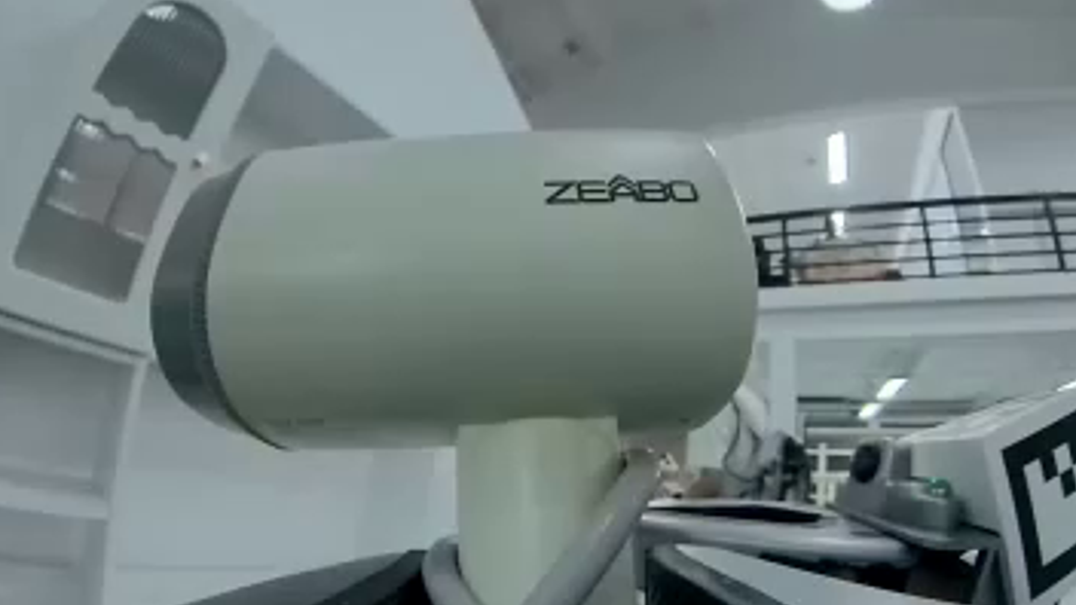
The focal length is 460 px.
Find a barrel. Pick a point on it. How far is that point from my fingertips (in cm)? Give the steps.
Where the fingertips would meet: pixel (558, 542), depth ≈ 11.0 cm
Barrel: pixel (463, 279), depth ≈ 7.6 cm
Forward = object depth − fingertip depth = 7.6 − 11.0 = -3.4 cm
Right of the fingertips ≈ -1.9 cm
Down from the fingertips ≈ -6.2 cm
Total distance = √(forward² + right² + down²) = √((-3.4)² + (-1.9)² + (-6.2)²) = 7.3 cm
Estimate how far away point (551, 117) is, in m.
5.513
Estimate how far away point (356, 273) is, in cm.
7.5
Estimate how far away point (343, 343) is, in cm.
7.6
